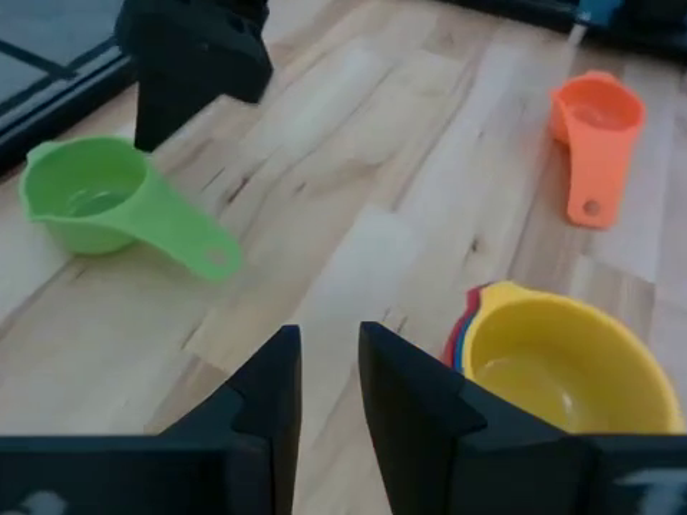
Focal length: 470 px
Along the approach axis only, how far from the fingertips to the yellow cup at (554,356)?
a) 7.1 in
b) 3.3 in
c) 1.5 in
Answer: b
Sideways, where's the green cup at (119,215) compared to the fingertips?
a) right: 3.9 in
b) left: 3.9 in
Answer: b
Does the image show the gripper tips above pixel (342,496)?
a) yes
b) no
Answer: a
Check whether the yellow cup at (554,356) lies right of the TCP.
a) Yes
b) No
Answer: a
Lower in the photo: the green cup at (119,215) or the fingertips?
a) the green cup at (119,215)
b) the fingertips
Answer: b
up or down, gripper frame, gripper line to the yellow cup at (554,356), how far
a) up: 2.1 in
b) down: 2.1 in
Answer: b
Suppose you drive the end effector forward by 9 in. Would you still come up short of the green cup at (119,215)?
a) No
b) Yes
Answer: a
